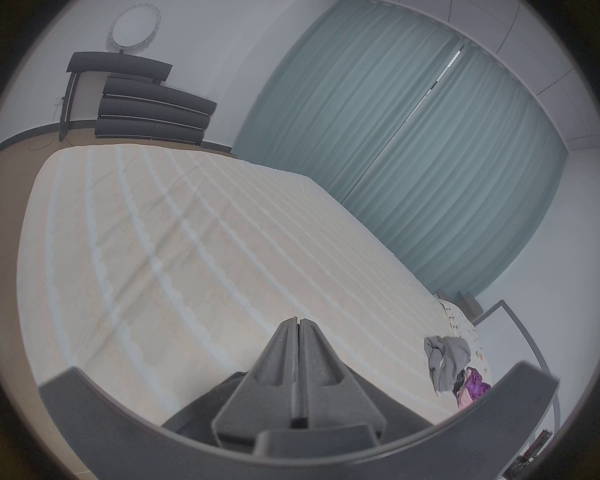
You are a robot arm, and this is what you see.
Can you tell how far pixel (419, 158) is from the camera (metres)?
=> Close to 1.101 m.
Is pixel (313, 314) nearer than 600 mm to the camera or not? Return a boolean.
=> True
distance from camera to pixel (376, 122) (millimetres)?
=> About 1169 mm.
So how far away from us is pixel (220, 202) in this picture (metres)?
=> Maybe 0.365 m.
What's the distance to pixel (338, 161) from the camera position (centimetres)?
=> Around 141.4 cm.
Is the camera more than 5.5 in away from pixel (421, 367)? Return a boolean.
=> True
